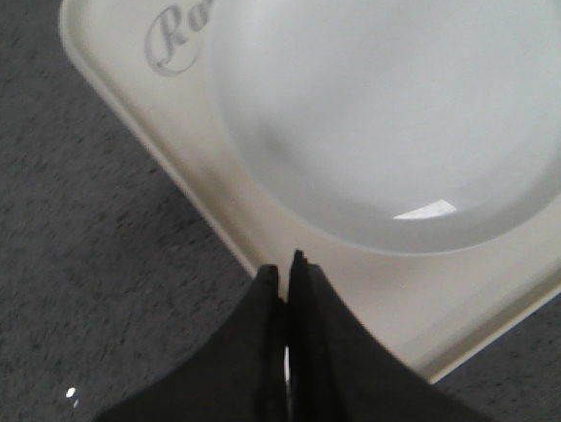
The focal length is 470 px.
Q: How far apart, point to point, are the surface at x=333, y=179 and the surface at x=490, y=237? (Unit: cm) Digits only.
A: 7.8
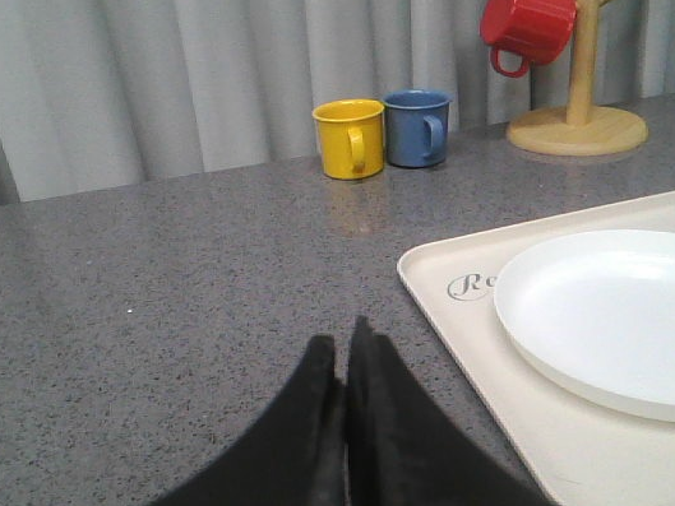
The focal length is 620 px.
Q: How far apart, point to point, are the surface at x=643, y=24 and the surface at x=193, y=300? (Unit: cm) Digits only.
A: 65.9
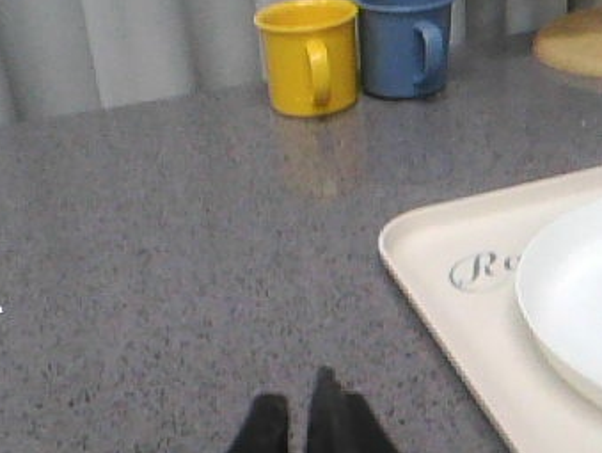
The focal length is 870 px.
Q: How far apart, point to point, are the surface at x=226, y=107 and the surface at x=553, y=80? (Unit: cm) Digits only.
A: 25.4
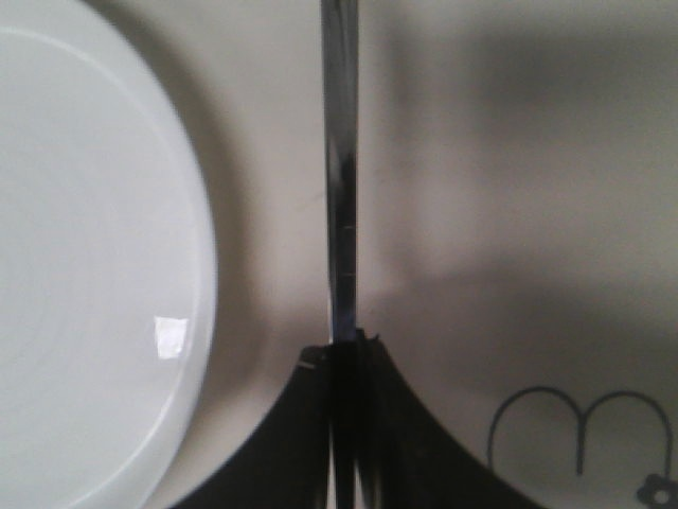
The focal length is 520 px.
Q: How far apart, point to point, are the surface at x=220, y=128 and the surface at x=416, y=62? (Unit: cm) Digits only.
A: 6.0
